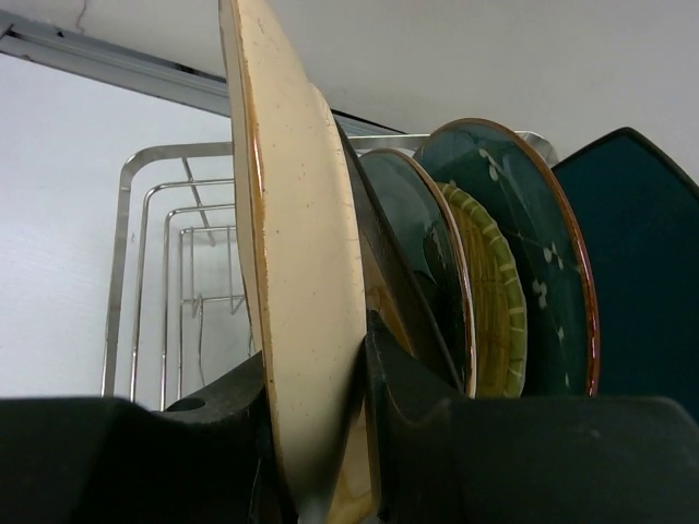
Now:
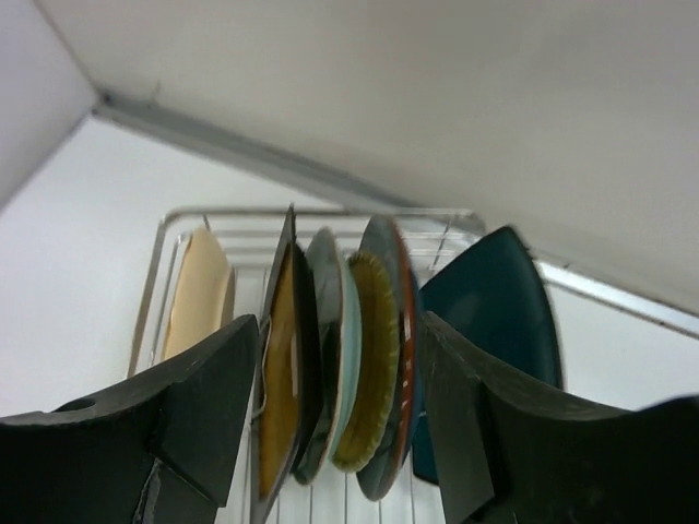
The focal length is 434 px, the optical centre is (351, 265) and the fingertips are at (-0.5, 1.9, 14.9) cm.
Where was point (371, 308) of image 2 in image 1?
[468, 247]
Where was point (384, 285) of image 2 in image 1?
[480, 220]
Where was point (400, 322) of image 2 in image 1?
[516, 264]
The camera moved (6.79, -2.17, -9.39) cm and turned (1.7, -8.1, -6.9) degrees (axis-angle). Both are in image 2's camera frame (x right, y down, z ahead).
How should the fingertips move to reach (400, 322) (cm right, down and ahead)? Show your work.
In image 1: (516, 264)
Lens distortion: small
With the camera's turn undone = (516, 264) rotated by (-1.7, 8.1, 6.9) degrees = (589, 302)
Disparity in x = 589 - 400 = 189 px
Pixels from centre = 589 - 351 = 238 px
Depth = (focal length × move right - pixels from centre × move ahead) / disparity = (434 × 6.79 - 238 × (-9.39)) / 189 = (2946.86 - (-2234.82)) / 189 = 5181.68 / 189 = 27.4 cm
Right of the camera = (x - centre x) × depth / focal length = (400 - 351) × 27.4 / 434 = 3.1 cm
Down from the camera = (y - centre y) × depth / focal length = (322 - 265) × 27.4 / 434 = 3.6 cm
Offset = (right, down, depth) - fingertips = (3.1, 3.6, 27.4) - (-0.5, 1.9, 14.9) = (3.6, 1.7, 12.5) cm
Is that point where the fingertips would close? no
